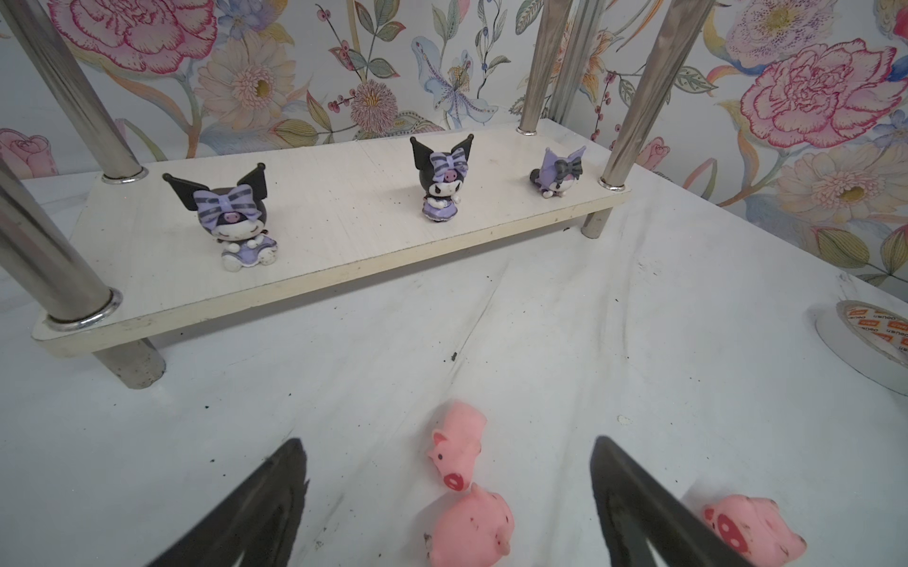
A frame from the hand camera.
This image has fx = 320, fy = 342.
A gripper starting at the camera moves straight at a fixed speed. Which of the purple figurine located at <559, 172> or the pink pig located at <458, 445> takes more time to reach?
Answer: the purple figurine
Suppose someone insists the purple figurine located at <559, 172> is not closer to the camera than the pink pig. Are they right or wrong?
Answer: right
